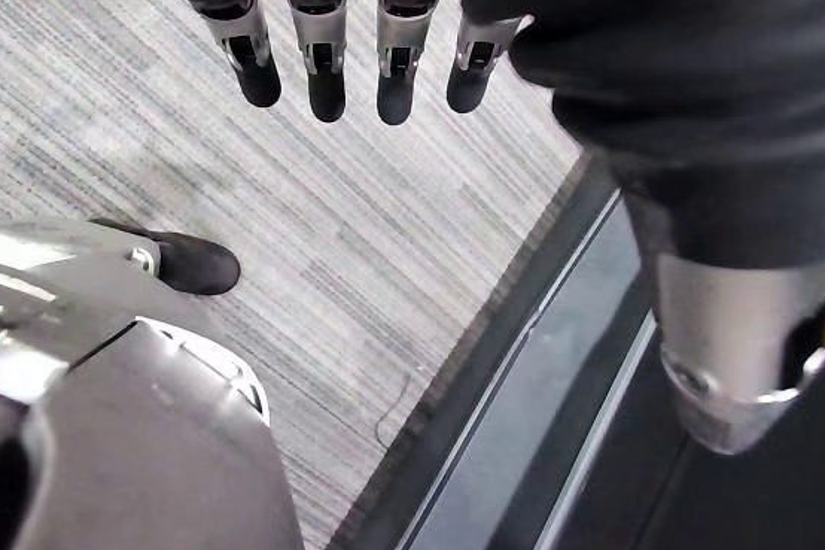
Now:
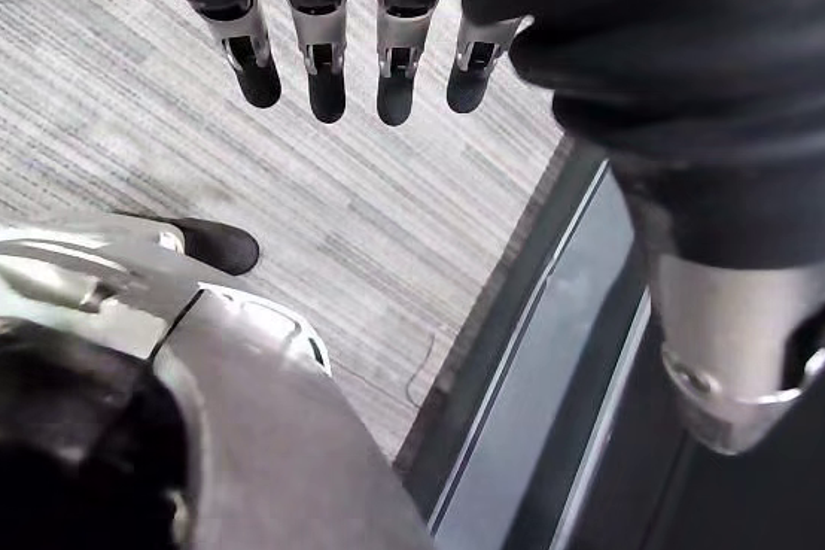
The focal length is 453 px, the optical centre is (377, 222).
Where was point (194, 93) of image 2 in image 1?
[193, 106]
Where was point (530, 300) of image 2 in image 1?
[511, 350]
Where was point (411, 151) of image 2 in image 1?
[406, 184]
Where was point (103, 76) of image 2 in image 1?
[103, 81]
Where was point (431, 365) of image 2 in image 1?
[403, 406]
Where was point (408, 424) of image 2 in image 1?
[374, 464]
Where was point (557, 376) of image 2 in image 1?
[530, 433]
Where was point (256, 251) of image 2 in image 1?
[237, 271]
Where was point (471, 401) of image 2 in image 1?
[441, 447]
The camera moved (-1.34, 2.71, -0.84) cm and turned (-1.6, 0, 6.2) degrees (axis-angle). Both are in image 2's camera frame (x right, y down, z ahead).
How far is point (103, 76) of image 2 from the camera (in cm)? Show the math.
Match in image 1: (103, 81)
Lens distortion: small
With the camera's turn undone = (103, 81) rotated by (1.6, 0, -6.2) degrees = (86, 98)
Disparity in y = 98 − 76 = 22 px
Pixels from centre = 98 − 222 = -124 px
Depth = (focal length × move down − pixels from centre × move ahead) ÷ disparity = (453 × 2.71 − (-124) × (-0.84)) ÷ 22 = (1227.63 − 104.16) ÷ 22 = 1123.47 ÷ 22 = 51.1 cm
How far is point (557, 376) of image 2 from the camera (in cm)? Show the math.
Match in image 1: (530, 433)
Lens distortion: small
With the camera's turn undone = (530, 433) rotated by (1.6, 0, -6.2) degrees = (549, 400)
Disparity in y = 400 − 376 = 24 px
Pixels from centre = 400 − 222 = 178 px
Depth = (focal length × move down − pixels from centre × move ahead) ÷ disparity = (453 × 2.71 − 178 × (-0.84)) ÷ 24 = (1227.63 − (-149.52)) ÷ 24 = 1377.15 ÷ 24 = 57.4 cm
